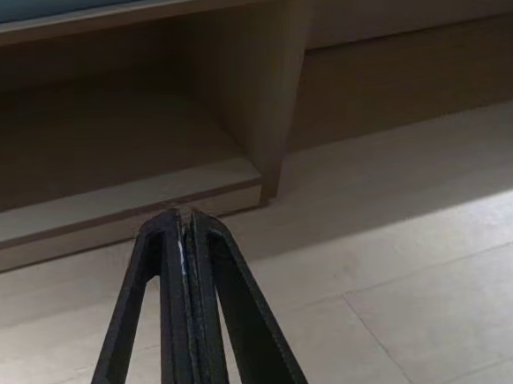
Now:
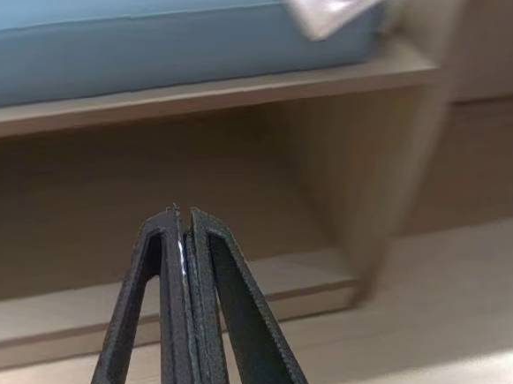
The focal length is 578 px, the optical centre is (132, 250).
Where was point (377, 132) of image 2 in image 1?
[262, 47]
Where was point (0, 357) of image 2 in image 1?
out of view
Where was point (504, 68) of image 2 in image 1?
[378, 10]
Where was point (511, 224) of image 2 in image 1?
[389, 132]
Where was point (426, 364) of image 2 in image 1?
[325, 240]
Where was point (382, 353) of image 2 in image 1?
[290, 236]
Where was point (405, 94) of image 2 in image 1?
[278, 10]
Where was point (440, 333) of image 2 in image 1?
[335, 217]
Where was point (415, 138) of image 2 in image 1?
[289, 44]
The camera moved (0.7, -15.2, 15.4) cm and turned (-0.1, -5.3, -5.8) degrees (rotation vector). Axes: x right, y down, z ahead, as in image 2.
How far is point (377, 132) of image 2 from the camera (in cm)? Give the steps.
In image 1: (262, 47)
Lens distortion: small
Corrected for the turn = (262, 47) rotated by (0.1, 5.3, 5.8) degrees = (340, 58)
Parallax in y = 58 - 132 = -74 px
Pixels from centre = 58 - 250 = -192 px
Depth = (focal length * move down - pixels from centre * move ahead) / parallax = (578 * (-15.2) - (-192) * 15.4) / (-74) = (-8785.6 - (-2956.8)) / (-74) = -5828.8 / (-74) = 78.8 cm
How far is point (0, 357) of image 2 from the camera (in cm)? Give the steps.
In image 1: out of view, so can't triangulate
Depth ~ 83.5 cm
